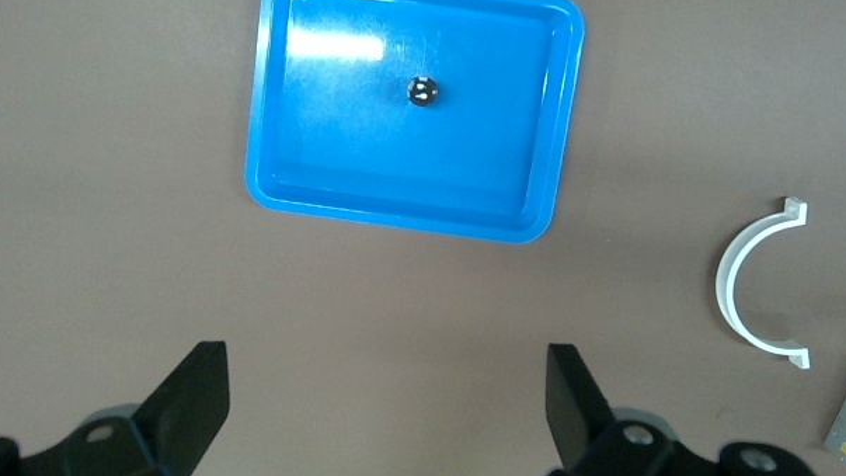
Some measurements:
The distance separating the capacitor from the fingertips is 16 inches.
